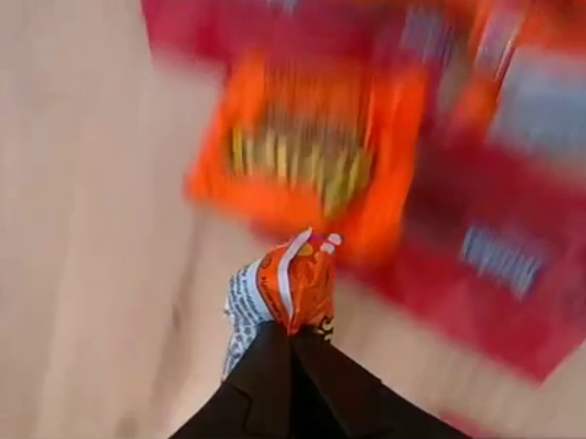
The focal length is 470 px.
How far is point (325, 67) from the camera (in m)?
0.143
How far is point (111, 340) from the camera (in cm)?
19.2
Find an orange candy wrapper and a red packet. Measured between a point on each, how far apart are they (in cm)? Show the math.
Orange candy wrapper: pixel (305, 166), depth: about 14.4 cm
Red packet: pixel (522, 248), depth: about 14.6 cm
Difference across the image: about 7.2 cm
Depth difference = 14.6 - 14.4 = 0.2 cm
Total distance = sqrt(difference across the image^2 + depth difference^2) = sqrt(7.2^2 + 0.2^2) = 7.2 cm
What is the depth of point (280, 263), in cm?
10.9
